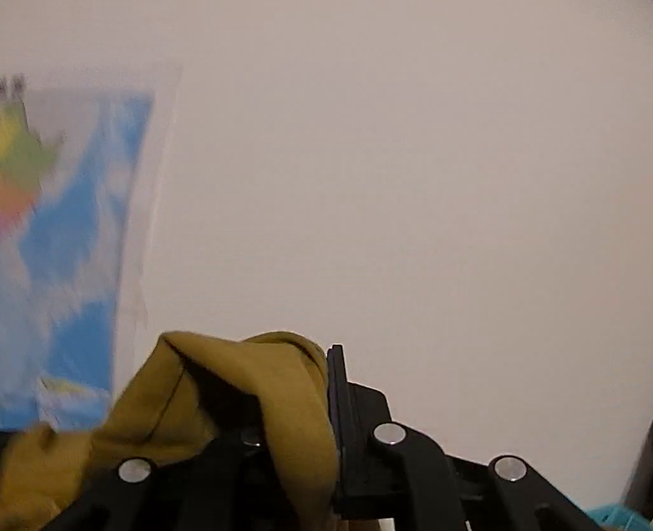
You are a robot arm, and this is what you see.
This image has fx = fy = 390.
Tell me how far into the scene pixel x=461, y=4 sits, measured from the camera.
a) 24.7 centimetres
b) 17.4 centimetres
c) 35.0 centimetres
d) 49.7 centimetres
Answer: d
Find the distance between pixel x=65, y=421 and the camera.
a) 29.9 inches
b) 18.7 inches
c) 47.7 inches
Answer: b
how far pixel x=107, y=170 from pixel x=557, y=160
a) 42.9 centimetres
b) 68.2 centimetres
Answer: b
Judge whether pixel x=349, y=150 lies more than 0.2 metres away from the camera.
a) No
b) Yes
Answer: b
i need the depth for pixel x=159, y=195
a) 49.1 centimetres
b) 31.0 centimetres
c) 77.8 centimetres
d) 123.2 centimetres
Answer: a
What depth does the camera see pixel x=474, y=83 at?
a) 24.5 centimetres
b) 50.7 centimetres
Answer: b
